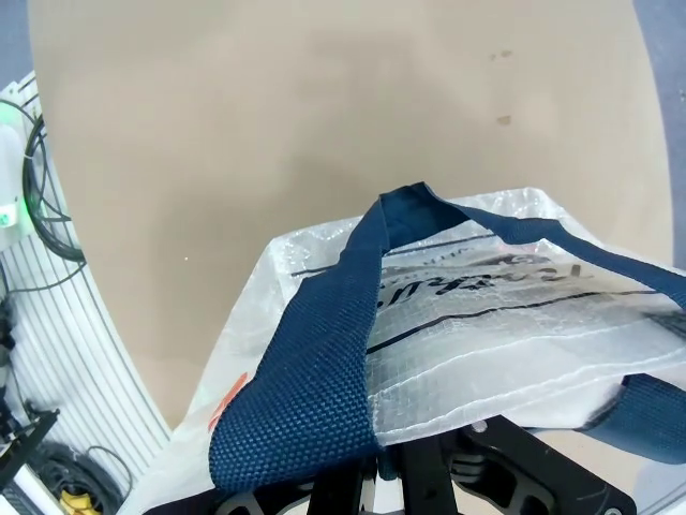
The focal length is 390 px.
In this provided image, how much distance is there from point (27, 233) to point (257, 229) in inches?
17.52

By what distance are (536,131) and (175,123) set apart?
0.310 m

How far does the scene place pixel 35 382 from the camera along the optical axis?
1.761 ft

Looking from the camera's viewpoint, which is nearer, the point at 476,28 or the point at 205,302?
the point at 476,28

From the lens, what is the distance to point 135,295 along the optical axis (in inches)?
13.36

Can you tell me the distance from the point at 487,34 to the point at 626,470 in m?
0.663

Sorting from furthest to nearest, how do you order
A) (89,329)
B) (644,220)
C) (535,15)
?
(89,329)
(644,220)
(535,15)

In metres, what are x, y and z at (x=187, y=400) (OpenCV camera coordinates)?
(-0.170, 0.146, 0.377)

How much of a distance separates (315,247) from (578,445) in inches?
17.22

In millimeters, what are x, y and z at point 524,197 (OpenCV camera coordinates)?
(153, -57, 299)

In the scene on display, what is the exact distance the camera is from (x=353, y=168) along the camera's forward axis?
30.5 cm

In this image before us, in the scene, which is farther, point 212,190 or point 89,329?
point 89,329

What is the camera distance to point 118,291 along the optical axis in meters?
0.337

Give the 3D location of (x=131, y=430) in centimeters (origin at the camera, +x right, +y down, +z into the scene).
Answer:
(-37.6, 29.2, 56.6)

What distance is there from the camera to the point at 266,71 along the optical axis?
277mm

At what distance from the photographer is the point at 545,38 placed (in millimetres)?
267

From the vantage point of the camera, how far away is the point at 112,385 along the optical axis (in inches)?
20.98

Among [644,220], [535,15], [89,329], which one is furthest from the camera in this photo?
[89,329]

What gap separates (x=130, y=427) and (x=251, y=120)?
57.0 cm

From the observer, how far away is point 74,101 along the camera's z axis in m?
0.273

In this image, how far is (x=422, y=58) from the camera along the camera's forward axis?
0.908 ft

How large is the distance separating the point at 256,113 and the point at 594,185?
313mm
